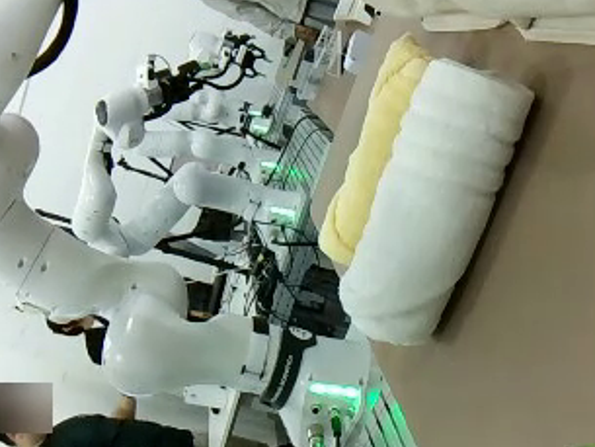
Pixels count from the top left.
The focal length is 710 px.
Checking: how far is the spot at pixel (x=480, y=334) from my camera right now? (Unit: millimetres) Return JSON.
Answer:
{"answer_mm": 464}
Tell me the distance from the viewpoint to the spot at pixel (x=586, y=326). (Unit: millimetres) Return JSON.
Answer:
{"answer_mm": 350}
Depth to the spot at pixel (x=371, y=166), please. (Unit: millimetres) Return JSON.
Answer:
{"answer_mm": 646}
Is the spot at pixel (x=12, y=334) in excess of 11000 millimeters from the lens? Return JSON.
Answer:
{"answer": false}
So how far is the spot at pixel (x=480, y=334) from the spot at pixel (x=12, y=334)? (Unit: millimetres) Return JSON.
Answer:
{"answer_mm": 4913}
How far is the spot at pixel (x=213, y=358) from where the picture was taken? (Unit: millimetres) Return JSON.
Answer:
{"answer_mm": 1010}
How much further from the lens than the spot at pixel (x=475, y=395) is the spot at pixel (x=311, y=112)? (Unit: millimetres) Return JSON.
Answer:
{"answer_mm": 2186}
